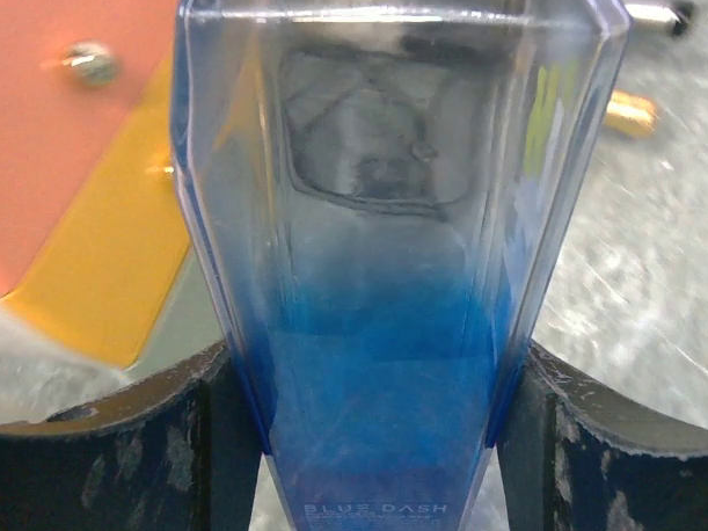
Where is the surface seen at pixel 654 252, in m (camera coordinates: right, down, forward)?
(0.214, -0.010, 0.334)

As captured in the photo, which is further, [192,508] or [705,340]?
[705,340]

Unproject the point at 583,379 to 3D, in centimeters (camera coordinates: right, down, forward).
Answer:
(4.4, 2.2, 9.2)

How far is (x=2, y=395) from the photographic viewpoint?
1.454 feet

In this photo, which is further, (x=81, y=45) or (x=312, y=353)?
(x=81, y=45)

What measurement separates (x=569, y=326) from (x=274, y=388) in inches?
10.87

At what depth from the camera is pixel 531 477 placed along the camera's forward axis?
91 mm

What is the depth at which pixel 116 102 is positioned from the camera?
0.276m

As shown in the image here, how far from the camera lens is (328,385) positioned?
0.097 m

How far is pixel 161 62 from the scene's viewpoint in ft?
0.992

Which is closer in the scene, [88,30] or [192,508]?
[192,508]

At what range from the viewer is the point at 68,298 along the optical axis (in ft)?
0.834

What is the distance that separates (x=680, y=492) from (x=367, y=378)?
5.6 centimetres

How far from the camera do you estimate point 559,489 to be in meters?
0.075

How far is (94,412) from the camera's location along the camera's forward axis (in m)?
0.083

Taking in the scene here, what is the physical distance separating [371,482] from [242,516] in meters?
0.029

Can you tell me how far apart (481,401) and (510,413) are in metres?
0.013
